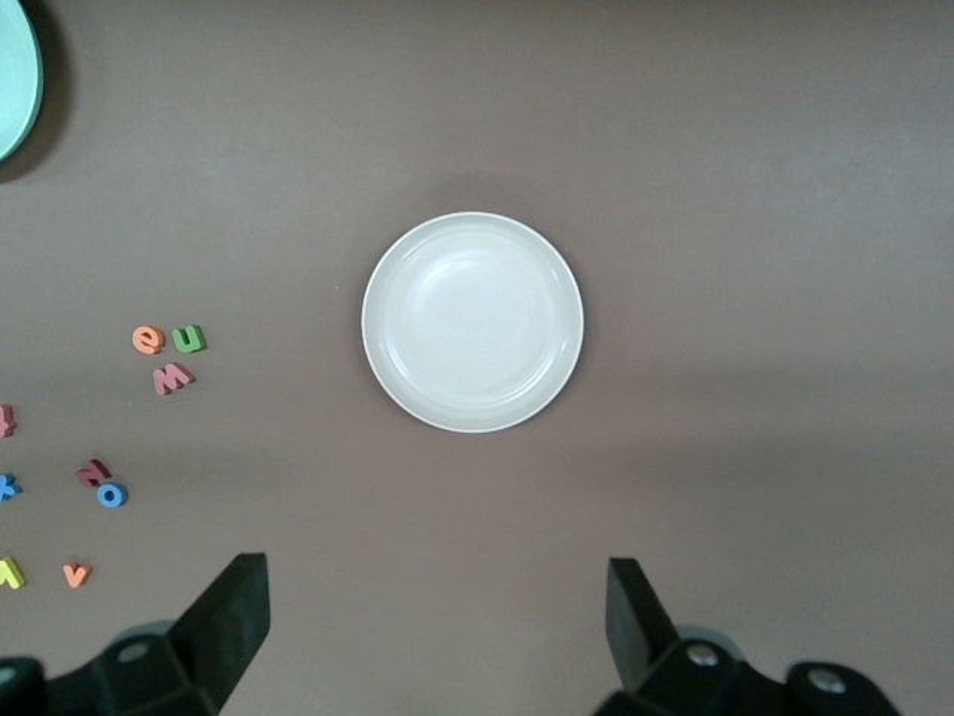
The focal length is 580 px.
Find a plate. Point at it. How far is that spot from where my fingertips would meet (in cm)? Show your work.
Where the fingertips would meet: pixel (442, 570), depth: about 16.4 cm
Plate: pixel (471, 312), depth: about 53.6 cm
Ahead = object depth - fingertip depth = 53.6 - 16.4 = 37.2 cm
Right of the fingertips: about 0.2 cm
Down from the fingertips: about -10.4 cm
Total distance = sqrt(ahead^2 + right^2 + down^2) = sqrt(37.2^2 + 0.2^2 + (-10.4)^2) = 38.6 cm
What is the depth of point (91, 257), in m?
0.540
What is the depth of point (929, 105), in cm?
49.6
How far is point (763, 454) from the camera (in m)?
0.556
